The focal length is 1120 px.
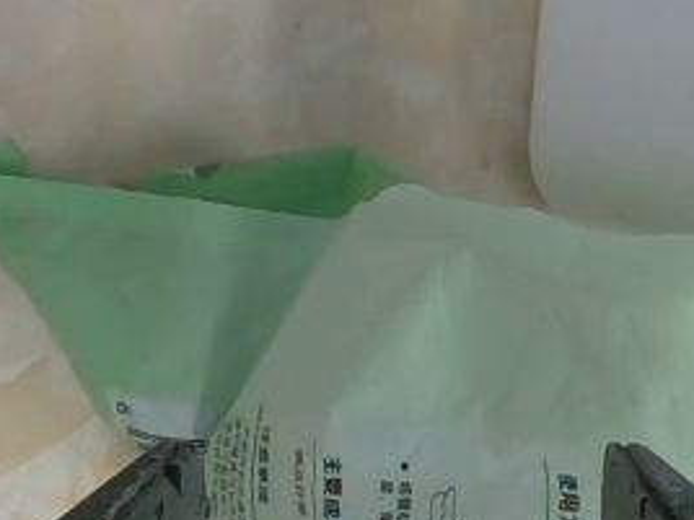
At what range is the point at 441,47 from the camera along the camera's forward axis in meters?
0.38

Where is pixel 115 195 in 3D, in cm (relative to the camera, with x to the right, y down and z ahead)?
(-5.9, -1.6, 29.4)

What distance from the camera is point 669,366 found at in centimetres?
19.4

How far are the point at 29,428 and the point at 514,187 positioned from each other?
18.6cm

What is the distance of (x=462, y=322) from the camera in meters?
0.22

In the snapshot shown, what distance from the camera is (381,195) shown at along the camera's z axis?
25.2cm

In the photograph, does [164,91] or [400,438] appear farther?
[164,91]

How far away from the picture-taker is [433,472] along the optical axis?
0.749 ft

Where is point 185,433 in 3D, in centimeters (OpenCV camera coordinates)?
(-4.1, 4.5, 28.9)

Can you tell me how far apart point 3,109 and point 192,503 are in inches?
7.82

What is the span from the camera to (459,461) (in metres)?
0.23

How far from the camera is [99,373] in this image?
29.8cm

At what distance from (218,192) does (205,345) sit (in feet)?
0.13

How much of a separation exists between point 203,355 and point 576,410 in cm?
10.9

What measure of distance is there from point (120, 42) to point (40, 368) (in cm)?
9.7

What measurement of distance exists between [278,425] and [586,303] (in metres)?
0.08

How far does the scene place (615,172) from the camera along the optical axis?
34.8cm

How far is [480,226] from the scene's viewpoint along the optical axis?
21.9 cm

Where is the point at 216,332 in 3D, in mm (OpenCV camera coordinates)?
(-32, 19, 282)
